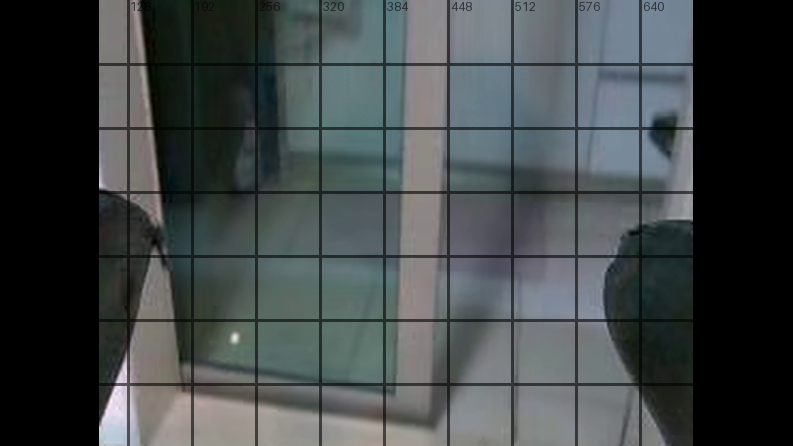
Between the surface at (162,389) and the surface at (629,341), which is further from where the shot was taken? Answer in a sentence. Comparing how far the surface at (629,341) and the surface at (162,389) are from the camera, the farther is the surface at (162,389).
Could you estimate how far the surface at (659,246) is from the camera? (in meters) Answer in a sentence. The distance from the camera to the surface at (659,246) is 0.097 m.
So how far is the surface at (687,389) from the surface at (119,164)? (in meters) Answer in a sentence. From the surface at (687,389) to the surface at (119,164) it is 0.994 m.
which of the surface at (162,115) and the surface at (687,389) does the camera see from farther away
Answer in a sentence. Of the surface at (162,115) and the surface at (687,389), the one with the larger depth is the surface at (162,115).
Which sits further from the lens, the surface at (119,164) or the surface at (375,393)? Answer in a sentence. Of the surface at (375,393) and the surface at (119,164), the one with the larger depth is the surface at (375,393).
